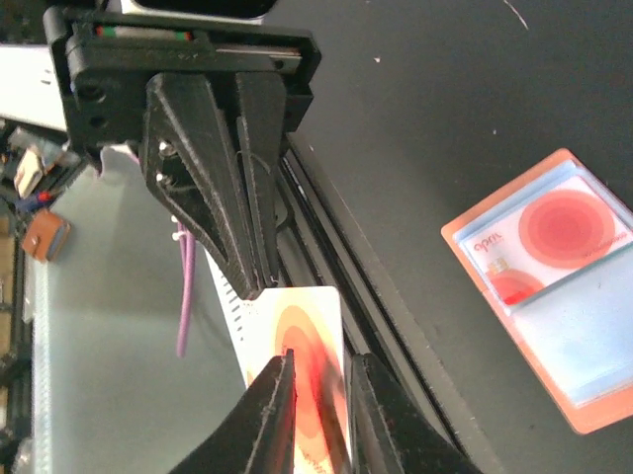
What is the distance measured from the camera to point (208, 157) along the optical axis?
131 millimetres

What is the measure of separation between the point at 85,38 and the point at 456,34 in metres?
0.339

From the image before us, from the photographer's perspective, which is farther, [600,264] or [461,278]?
[461,278]

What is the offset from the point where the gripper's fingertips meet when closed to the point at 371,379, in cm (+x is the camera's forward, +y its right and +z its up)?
(-2.0, 0.9, 0.6)

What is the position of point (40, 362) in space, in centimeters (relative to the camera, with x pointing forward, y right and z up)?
(59.0, -42.0, -19.3)

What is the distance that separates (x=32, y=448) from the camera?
531 millimetres

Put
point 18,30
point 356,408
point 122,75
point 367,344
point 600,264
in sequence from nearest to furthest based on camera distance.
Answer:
point 356,408
point 122,75
point 18,30
point 600,264
point 367,344

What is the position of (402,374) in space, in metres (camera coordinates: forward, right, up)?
(0.295, 0.068, -0.104)

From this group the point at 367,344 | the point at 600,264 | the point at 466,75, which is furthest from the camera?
the point at 466,75

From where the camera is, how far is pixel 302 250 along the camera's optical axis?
0.379 m

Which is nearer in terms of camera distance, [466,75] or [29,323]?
[466,75]

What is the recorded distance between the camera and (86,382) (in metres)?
0.509

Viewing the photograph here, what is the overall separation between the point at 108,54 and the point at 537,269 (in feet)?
0.870

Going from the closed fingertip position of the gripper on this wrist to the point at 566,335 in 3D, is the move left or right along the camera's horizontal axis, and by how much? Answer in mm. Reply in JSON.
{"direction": "right", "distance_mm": 152}

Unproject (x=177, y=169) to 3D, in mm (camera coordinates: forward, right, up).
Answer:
(159, -55, 28)

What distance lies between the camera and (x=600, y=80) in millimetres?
279

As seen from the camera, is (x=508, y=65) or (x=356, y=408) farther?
(x=508, y=65)

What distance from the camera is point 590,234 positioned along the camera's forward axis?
245 millimetres

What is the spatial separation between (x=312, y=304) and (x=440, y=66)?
0.332 metres

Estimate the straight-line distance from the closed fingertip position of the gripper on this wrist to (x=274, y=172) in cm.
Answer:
7.7

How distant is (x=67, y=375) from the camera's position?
53.8 centimetres

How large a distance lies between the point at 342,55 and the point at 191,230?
1.133 feet

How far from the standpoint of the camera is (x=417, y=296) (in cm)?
30.5

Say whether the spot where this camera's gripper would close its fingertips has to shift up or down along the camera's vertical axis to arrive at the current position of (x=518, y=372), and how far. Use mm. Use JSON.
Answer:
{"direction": "down", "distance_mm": 56}

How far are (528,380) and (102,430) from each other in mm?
470

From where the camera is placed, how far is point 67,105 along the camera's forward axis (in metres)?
0.139

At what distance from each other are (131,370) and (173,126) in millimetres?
430
